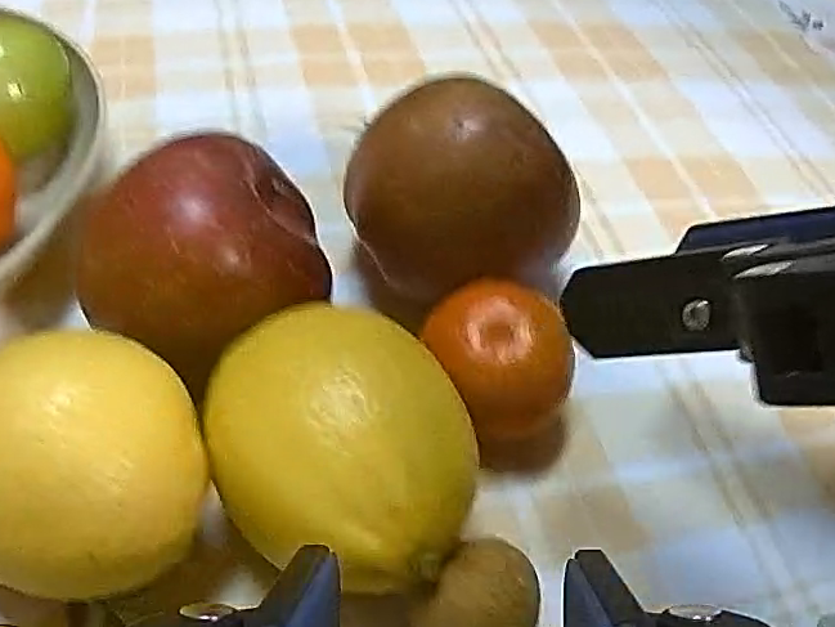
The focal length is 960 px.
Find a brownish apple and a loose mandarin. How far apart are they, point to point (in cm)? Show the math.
Brownish apple: at (462, 204), depth ≈ 24.5 cm
Loose mandarin: at (497, 354), depth ≈ 22.8 cm
Difference across the image ≈ 3.9 cm
Depth difference = 24.5 - 22.8 = 1.7 cm
Distance = sqrt(difference across the image^2 + depth difference^2) = sqrt(3.9^2 + 1.7^2) = 4.3 cm
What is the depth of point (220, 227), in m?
0.21
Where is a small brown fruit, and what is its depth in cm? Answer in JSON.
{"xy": [475, 605], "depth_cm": 18.9}
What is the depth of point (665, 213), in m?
0.33
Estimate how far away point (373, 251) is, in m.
0.26
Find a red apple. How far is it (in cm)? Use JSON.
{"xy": [201, 251], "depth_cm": 20.8}
